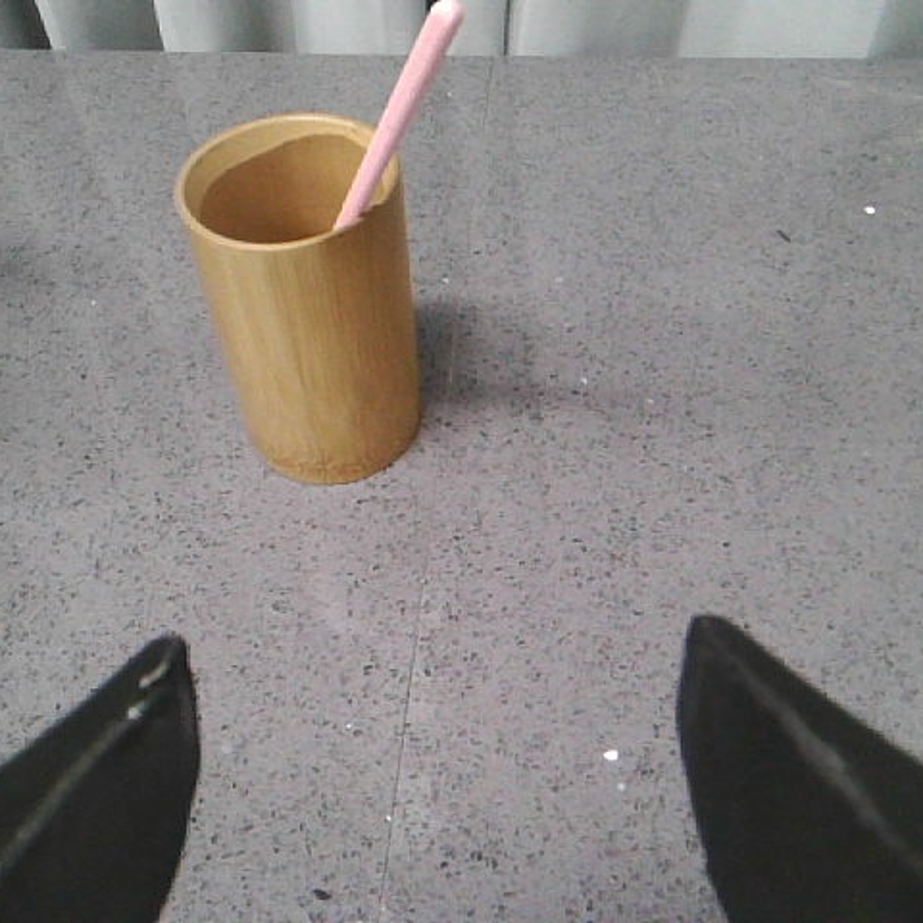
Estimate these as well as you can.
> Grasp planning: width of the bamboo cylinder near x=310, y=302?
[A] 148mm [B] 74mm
[B] 74mm
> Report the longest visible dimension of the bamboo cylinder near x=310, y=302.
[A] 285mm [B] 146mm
[B] 146mm
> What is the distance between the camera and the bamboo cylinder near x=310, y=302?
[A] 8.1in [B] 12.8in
[B] 12.8in
